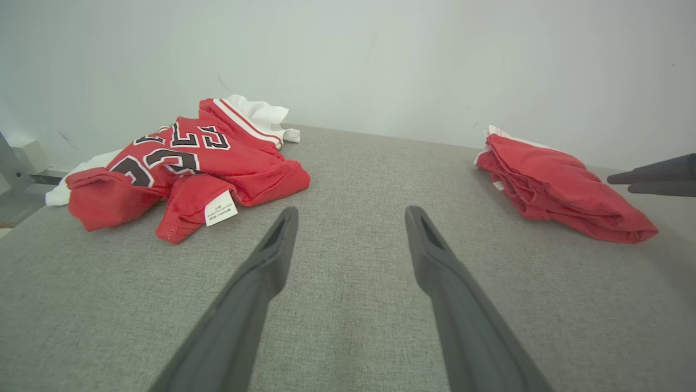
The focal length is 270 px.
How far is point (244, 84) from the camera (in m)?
0.574
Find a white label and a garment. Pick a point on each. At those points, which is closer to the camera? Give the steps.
White label: pixel (221, 208), depth ≈ 22.5 cm
Garment: pixel (209, 155), depth ≈ 25.4 cm
Comparison: 22.5 < 25.4
Answer: white label
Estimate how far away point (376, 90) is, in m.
0.574
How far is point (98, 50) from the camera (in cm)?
53.8
